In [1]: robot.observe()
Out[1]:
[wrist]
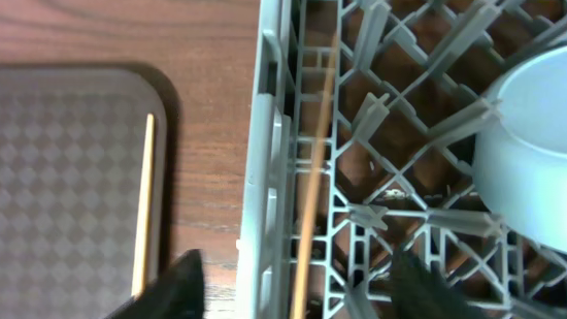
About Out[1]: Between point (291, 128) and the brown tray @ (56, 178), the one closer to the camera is point (291, 128).
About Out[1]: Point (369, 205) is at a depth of 227 mm.
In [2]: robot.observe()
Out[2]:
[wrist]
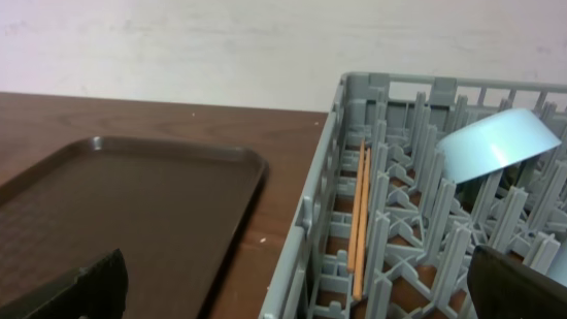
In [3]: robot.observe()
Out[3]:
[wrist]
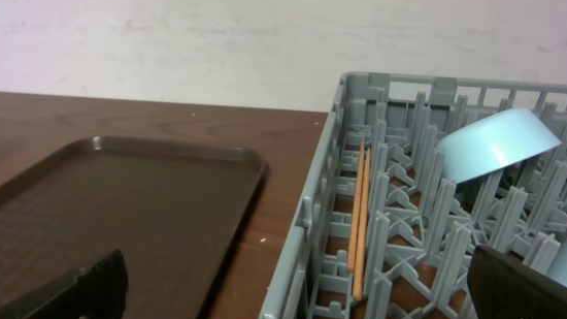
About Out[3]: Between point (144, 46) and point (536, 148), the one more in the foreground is point (536, 148).
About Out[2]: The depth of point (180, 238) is 346 mm.
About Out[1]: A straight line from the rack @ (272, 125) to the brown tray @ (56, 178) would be 204 mm long.
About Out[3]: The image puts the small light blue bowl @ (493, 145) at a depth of 292 mm.
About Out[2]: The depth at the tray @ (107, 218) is 375 mm.
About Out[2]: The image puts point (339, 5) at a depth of 525 mm.
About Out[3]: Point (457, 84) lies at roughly 431 mm from the camera.
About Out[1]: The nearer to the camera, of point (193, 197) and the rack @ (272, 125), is the rack @ (272, 125).
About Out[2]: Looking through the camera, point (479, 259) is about 85 mm away.
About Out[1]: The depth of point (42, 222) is 263 mm.
